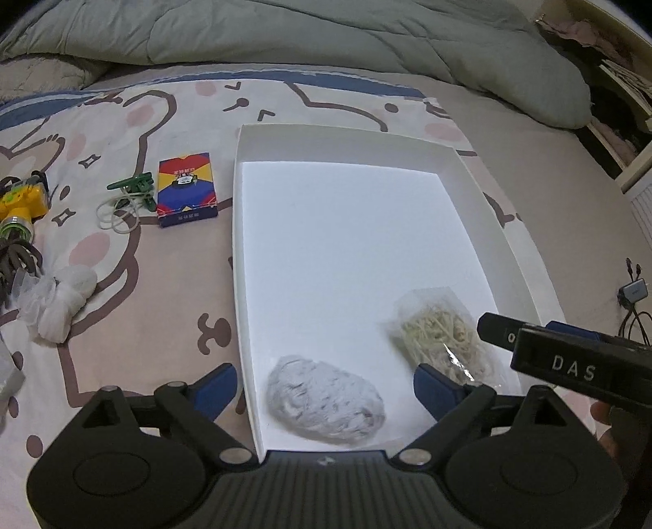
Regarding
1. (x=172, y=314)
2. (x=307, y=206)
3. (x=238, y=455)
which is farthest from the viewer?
(x=307, y=206)

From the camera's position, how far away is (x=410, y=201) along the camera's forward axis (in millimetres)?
338

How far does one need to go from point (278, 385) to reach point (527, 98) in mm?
998

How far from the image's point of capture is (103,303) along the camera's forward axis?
211 millimetres

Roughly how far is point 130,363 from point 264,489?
20.3 cm

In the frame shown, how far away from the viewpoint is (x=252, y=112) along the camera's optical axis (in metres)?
0.35

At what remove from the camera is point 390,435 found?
0.22 metres

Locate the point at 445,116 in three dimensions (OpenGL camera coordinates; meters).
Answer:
(0.211, 0.315, -0.434)

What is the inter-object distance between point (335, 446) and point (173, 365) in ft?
0.44

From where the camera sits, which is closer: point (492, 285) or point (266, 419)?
point (266, 419)

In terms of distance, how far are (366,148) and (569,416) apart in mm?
341

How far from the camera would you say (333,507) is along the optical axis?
46 millimetres

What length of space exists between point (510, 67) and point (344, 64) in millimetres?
520

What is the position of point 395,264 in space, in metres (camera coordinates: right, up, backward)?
(0.069, 0.031, -0.292)

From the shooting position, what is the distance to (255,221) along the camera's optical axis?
0.28m

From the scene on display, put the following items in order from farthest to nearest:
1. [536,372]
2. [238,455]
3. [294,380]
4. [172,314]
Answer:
[172,314]
[294,380]
[536,372]
[238,455]

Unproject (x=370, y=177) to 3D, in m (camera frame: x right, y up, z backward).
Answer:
(0.054, 0.143, -0.342)

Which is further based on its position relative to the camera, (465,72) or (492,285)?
(465,72)

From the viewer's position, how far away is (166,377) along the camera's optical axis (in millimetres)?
201

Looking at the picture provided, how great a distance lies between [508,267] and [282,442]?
277 millimetres

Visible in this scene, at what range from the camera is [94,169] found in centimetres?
27.3

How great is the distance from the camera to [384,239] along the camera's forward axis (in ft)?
0.99

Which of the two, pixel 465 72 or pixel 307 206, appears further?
pixel 465 72
